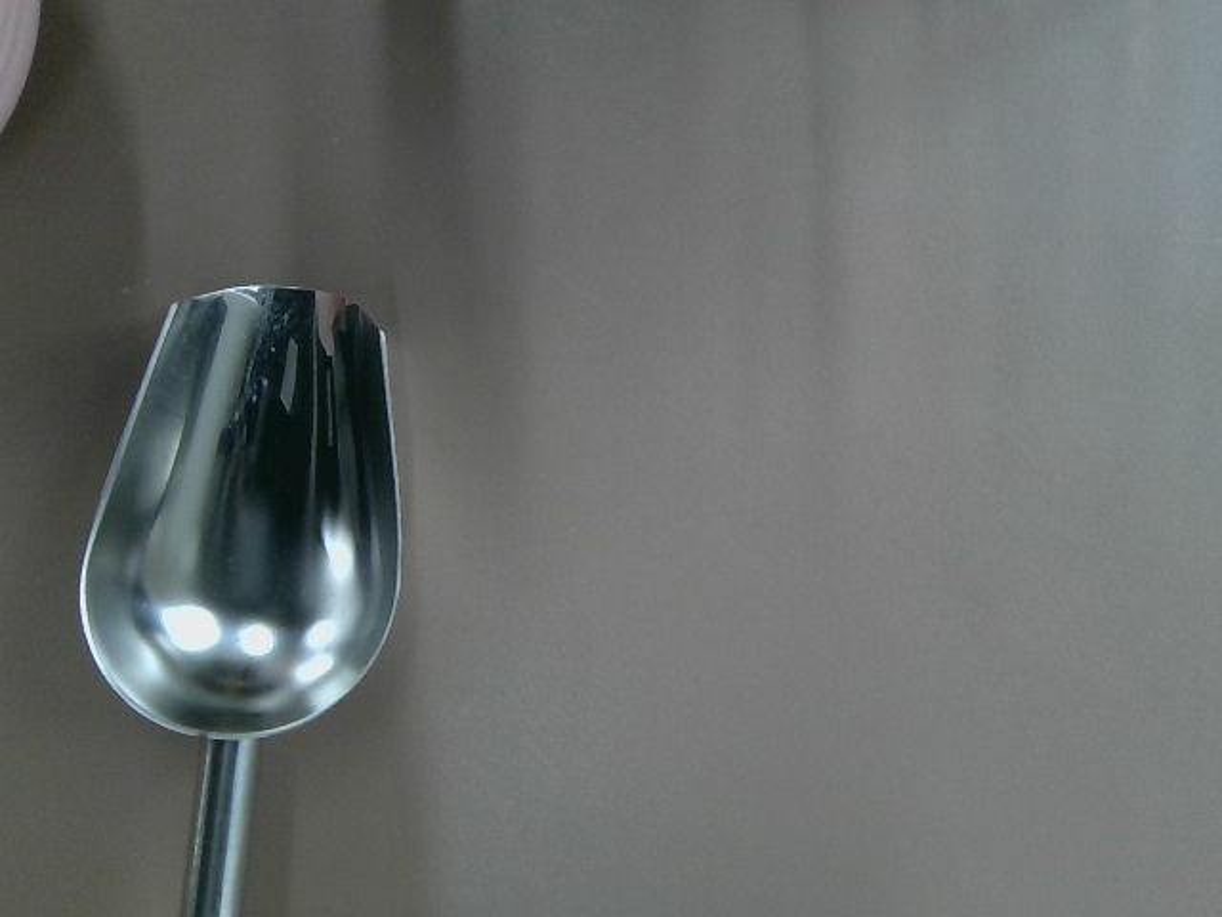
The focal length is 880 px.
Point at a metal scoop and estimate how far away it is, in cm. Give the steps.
Position in the image: (239, 554)
Endpoints: (85, 557), (384, 641)
Size in pixels = √((384 - 85)² + (641 - 557)²) = 311 px
Physical size ≈ 9.5 cm
Distance from the camera = focal length × physical size / size in pixels = 880 × 9.5 / 311 = 26.9 cm
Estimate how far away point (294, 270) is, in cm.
30.6
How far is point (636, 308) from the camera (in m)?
0.317
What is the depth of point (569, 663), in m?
0.326
